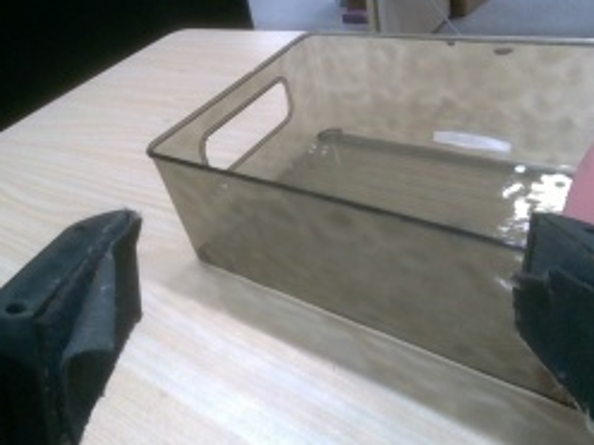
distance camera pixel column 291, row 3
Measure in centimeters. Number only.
272.9
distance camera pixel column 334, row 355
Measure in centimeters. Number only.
23.8
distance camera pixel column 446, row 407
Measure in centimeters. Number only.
20.8
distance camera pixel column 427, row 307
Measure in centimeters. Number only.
20.6
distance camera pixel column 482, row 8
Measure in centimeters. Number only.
213.0
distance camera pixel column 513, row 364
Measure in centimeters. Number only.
20.1
